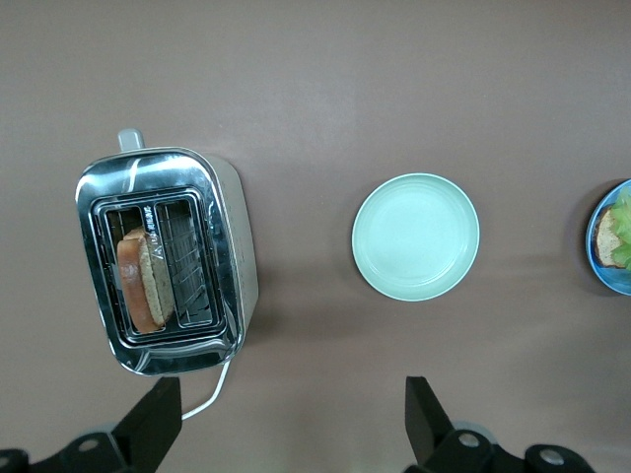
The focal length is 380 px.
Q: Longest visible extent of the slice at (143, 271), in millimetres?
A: 106 millimetres.
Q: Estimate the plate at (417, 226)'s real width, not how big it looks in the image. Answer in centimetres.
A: Roughly 19.8 centimetres.
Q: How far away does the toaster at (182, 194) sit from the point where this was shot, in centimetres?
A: 39.5 centimetres.
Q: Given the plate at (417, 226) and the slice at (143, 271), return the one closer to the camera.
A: That would be the slice.
